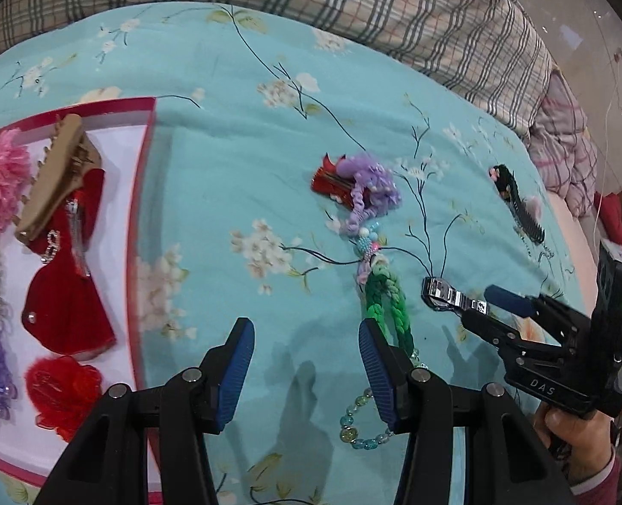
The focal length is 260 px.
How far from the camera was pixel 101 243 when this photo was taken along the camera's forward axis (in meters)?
0.136

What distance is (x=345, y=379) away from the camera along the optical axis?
17.0 centimetres

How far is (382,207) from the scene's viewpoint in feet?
0.771

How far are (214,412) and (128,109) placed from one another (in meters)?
0.232

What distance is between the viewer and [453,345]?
200 mm

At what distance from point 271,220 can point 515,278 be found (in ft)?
0.983

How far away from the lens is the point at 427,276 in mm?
225

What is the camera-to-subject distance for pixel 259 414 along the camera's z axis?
13.8 cm

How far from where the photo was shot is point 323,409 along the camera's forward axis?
0.155m

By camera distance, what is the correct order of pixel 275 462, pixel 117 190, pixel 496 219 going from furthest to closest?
1. pixel 496 219
2. pixel 117 190
3. pixel 275 462

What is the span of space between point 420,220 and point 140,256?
246 millimetres

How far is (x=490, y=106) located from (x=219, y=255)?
2.243 ft

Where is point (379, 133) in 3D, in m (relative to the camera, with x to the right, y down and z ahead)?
(0.079, -0.137, 0.275)

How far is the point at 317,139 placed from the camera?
0.251m

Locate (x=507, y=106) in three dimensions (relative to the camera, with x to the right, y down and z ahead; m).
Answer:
(0.507, -0.377, 0.458)

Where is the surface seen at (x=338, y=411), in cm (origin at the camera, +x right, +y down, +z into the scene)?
(2.0, 10.9, 15.8)

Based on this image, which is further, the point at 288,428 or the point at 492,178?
the point at 492,178

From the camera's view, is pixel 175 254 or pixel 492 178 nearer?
pixel 175 254

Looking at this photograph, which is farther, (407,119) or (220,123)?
(407,119)

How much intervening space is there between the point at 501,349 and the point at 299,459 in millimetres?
159

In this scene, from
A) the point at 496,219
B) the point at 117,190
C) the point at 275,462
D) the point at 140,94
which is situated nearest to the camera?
the point at 275,462

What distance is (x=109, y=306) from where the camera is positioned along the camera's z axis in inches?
4.94

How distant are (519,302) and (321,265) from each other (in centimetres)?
19.3
